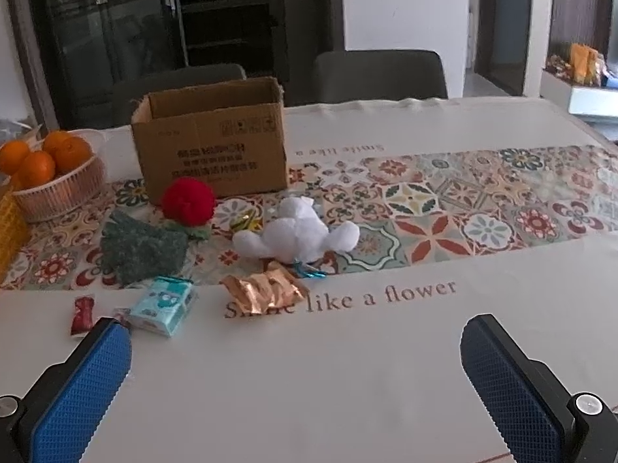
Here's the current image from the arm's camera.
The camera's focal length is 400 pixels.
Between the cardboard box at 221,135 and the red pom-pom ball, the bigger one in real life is the cardboard box.
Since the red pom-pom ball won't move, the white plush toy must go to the left in the image to meet it.
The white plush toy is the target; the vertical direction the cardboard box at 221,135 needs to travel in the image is down.
